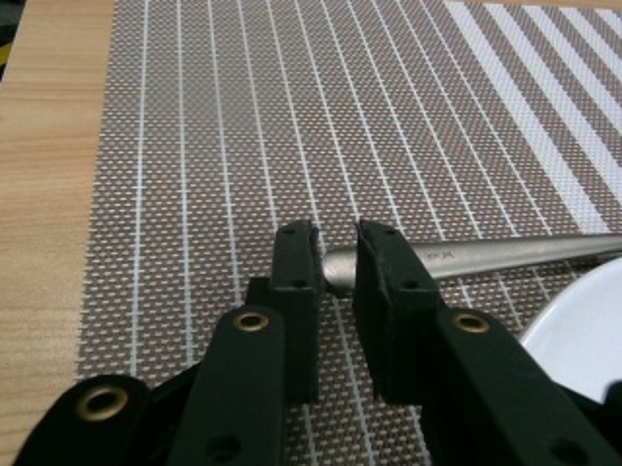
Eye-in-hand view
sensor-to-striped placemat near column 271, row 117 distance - 147 mm
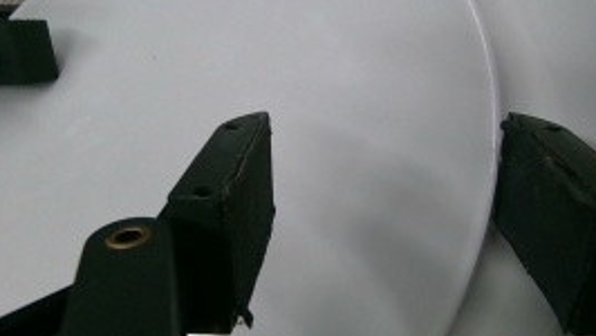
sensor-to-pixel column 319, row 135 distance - 152 mm
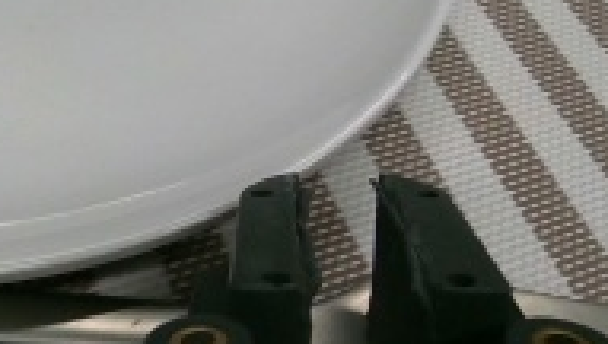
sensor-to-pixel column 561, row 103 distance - 154 mm
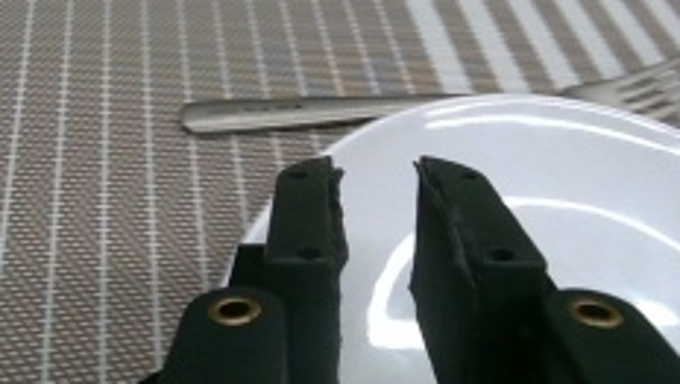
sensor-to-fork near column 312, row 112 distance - 205 mm
